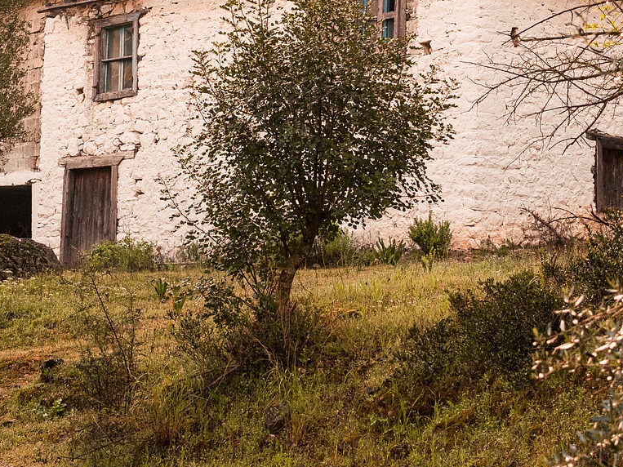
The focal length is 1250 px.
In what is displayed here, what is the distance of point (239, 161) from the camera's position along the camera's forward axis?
1297 cm

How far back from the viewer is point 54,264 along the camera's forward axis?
22143 mm

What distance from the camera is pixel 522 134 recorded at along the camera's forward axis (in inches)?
754

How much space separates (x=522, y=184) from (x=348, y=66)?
689 centimetres

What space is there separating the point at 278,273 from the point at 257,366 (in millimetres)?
1021

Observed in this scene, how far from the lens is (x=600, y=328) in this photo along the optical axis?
555cm

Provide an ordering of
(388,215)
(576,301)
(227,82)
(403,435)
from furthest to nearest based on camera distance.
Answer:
1. (388,215)
2. (227,82)
3. (403,435)
4. (576,301)

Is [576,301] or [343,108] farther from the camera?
[343,108]

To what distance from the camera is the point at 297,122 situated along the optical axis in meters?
12.7

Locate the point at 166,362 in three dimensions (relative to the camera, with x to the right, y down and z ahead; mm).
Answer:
(-1609, 1423, 13886)

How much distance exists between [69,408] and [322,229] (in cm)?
336

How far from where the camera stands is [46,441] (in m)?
12.8

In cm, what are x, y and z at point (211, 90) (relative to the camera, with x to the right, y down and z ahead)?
(-108, -155, 1338)

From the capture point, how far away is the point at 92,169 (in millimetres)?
23441

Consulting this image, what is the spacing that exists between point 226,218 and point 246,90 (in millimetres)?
1366

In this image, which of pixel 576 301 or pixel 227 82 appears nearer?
pixel 576 301

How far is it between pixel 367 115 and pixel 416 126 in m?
0.67

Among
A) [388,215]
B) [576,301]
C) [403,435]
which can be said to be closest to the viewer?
[576,301]

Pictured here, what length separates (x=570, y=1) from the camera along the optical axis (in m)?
20.0

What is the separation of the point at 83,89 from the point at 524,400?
47.8ft

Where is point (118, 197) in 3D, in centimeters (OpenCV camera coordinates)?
(-353, -67, 2268)

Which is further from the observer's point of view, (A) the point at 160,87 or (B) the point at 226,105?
(A) the point at 160,87

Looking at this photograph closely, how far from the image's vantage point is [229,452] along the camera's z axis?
39.1 feet
